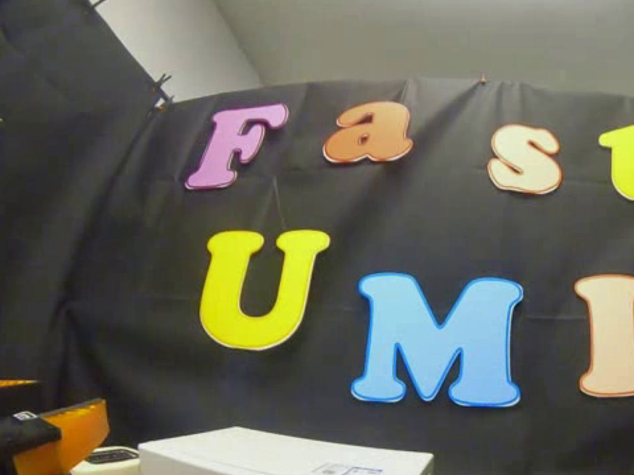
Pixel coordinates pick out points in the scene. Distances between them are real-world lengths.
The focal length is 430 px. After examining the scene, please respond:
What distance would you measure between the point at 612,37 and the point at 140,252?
8.037 feet

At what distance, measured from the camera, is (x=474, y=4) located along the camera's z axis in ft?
6.374

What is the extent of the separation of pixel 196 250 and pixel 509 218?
0.790 meters

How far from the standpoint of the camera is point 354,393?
0.814 meters

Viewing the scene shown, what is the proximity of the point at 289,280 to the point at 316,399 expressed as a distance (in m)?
0.304

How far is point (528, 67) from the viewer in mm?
2155

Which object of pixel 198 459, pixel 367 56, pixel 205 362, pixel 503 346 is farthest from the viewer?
pixel 367 56

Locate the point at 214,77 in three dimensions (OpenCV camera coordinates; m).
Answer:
(-0.758, -1.159, 2.537)

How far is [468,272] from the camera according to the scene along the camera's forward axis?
865 mm

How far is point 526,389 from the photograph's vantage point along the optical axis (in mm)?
710

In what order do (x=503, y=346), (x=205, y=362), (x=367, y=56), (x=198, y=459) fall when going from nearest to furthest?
(x=198, y=459) < (x=503, y=346) < (x=205, y=362) < (x=367, y=56)

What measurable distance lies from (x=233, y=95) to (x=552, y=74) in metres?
1.871

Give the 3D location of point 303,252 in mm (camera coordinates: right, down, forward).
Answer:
(-32, 39, 999)

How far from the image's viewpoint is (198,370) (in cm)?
95.6

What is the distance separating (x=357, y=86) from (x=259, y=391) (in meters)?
0.986

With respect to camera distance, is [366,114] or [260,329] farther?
[366,114]

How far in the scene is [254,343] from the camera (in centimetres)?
93.4

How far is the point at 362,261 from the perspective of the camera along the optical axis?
37.24 inches

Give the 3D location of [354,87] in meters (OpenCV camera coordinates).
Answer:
(0.072, -0.519, 1.244)

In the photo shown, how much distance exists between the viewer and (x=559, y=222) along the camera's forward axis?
0.862 m

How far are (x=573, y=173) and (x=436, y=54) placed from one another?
5.801 feet

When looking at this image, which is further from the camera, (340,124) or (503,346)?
(340,124)

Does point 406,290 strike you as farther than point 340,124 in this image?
No
